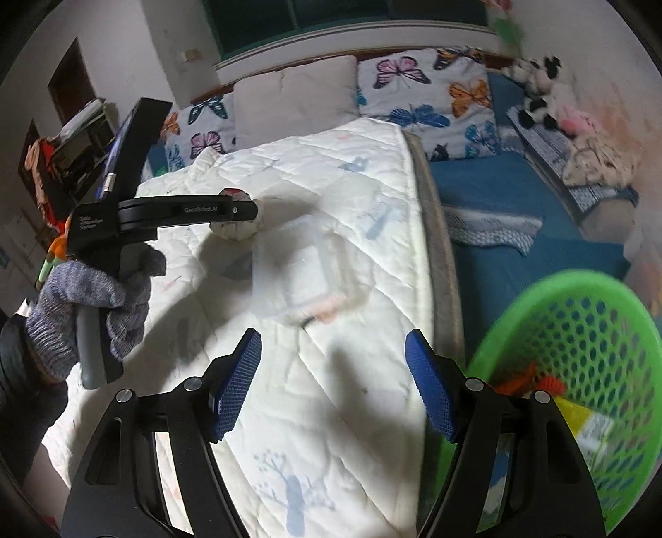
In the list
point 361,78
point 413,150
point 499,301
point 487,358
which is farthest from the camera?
point 361,78

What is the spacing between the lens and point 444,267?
205 millimetres

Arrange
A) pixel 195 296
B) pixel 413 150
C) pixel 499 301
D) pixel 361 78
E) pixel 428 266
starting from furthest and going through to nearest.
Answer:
1. pixel 361 78
2. pixel 499 301
3. pixel 413 150
4. pixel 195 296
5. pixel 428 266

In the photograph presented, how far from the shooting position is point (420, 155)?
0.327 meters

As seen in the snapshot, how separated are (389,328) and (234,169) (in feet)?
1.272

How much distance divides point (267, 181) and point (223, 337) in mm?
237

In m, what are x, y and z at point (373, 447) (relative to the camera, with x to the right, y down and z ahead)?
(0.023, 0.104, 0.118)

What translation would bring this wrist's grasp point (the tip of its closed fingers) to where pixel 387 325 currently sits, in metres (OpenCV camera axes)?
(0.036, 0.003, 0.039)

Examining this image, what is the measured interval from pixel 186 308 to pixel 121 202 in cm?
13.3

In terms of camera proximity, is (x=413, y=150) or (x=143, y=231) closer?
(x=143, y=231)

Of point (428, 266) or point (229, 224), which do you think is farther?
point (229, 224)

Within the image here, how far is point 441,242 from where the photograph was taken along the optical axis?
0.734ft

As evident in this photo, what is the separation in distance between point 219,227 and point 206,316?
0.096 metres

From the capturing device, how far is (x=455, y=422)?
0.061 metres

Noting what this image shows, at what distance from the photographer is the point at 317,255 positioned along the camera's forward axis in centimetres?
22.4

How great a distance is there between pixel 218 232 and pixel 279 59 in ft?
5.950

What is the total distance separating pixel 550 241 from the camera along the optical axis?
0.507 meters

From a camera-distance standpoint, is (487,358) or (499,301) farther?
(499,301)

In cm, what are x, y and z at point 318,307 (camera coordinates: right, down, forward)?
(-1.0, 3.0, 18.9)

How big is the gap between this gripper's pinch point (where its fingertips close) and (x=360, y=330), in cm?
4.5

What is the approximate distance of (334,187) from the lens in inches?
11.51

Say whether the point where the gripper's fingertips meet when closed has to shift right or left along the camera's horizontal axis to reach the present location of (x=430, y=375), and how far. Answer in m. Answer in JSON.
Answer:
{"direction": "right", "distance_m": 0.036}

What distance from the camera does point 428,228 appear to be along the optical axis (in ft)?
0.764

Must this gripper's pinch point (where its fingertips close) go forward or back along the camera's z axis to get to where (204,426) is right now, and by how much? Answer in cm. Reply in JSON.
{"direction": "back", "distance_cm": 7.0}

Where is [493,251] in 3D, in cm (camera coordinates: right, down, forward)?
(39.2, -3.8, 53.5)

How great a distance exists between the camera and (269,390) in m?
0.154

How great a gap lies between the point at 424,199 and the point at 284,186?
0.588 ft
